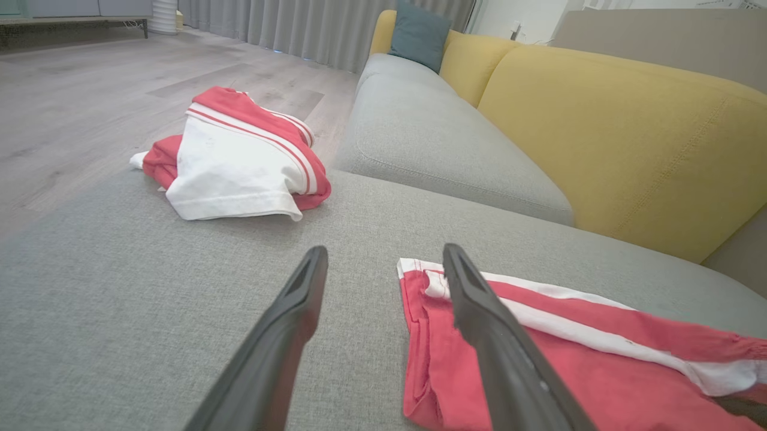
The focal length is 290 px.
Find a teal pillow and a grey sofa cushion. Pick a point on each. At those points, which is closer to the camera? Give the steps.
Teal pillow: pixel (422, 27), depth ≈ 233.8 cm
Grey sofa cushion: pixel (139, 289), depth ≈ 19.0 cm
Compare the depths: 19.0 < 233.8
Closer to the camera: grey sofa cushion
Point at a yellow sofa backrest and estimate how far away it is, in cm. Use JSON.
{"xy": [640, 132], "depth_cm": 60.9}
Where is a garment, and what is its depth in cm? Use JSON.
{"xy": [659, 363], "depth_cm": 22.3}
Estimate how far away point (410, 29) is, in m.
2.331
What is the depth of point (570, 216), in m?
0.683
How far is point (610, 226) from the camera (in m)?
0.648
